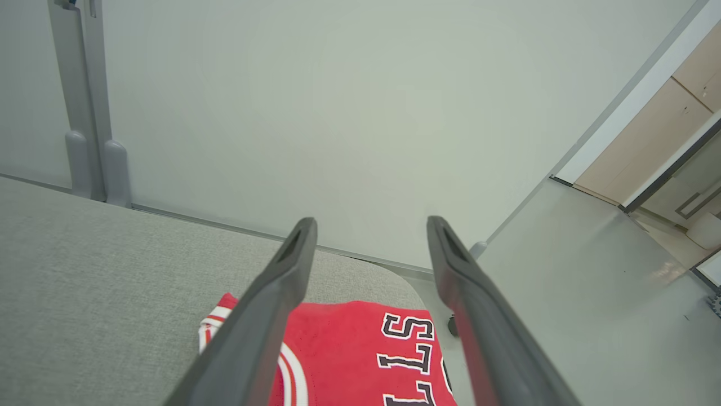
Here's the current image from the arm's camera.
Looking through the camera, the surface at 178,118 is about 54.5 cm away.
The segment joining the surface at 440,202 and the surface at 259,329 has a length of 71.6 cm.
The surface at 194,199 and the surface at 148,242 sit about 41.4 cm from each other.
